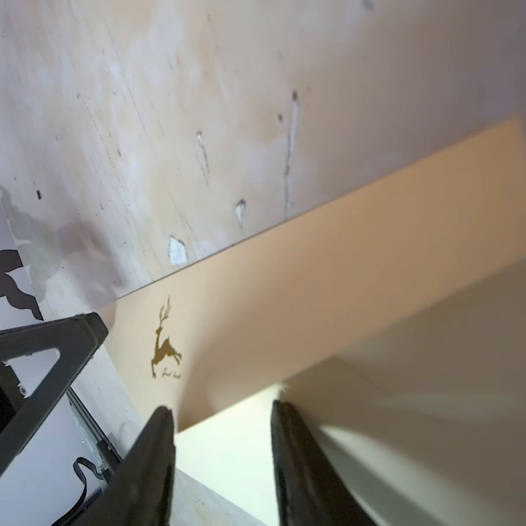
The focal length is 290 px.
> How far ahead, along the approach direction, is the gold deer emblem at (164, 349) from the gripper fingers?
about 46 mm
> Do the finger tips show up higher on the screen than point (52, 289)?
no
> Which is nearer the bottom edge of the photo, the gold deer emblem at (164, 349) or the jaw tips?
the jaw tips
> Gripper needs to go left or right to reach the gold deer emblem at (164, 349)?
left
